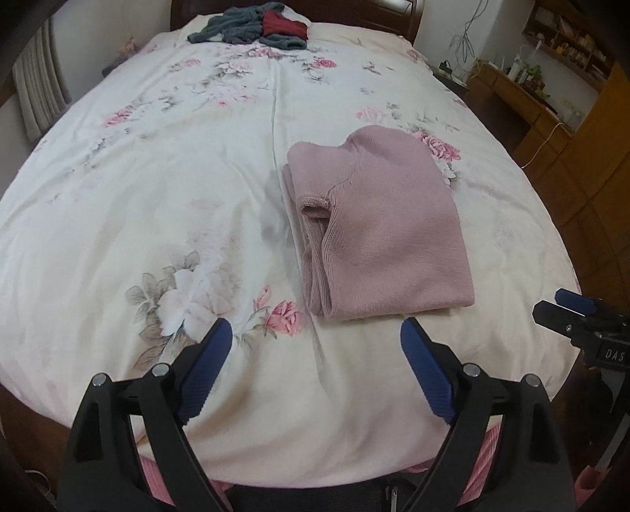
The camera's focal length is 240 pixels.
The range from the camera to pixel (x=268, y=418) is 19.5 cm.
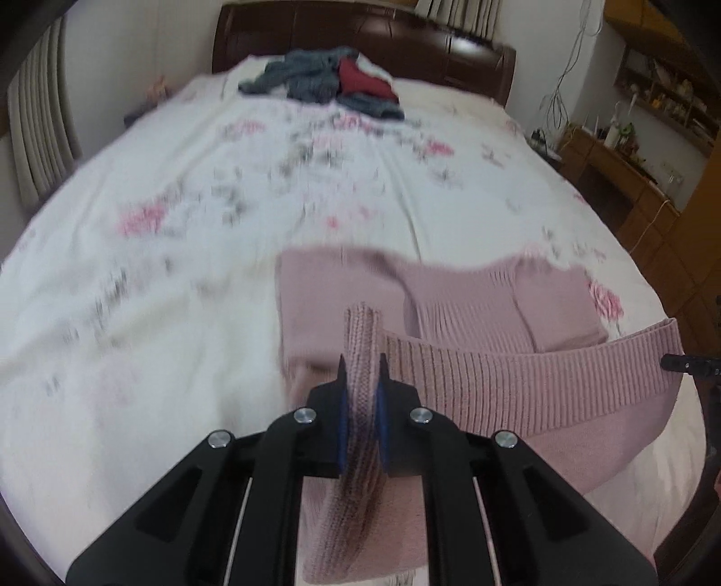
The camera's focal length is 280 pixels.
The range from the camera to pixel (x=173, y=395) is 19.5 cm.
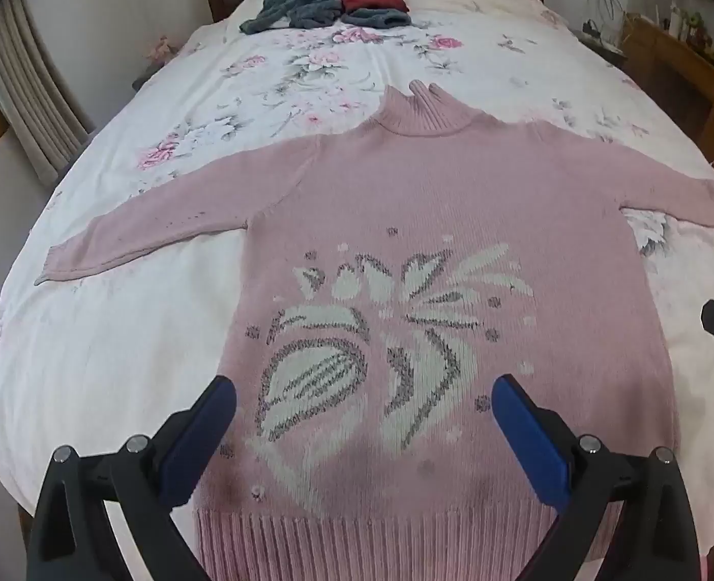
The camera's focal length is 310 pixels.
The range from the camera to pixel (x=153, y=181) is 41.4 cm.
